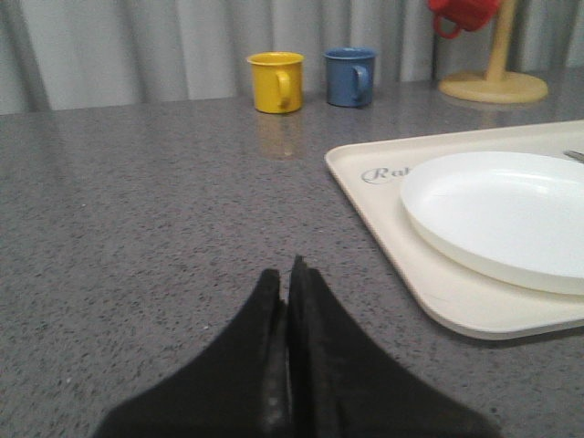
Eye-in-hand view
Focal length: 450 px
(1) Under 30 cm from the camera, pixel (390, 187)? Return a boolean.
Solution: False
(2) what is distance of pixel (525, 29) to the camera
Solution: 74.9 cm
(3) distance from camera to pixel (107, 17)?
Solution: 60.9 cm
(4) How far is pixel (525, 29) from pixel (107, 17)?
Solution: 65.2 cm
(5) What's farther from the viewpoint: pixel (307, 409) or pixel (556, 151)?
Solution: Pixel (556, 151)
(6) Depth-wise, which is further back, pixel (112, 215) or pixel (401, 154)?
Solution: Pixel (401, 154)
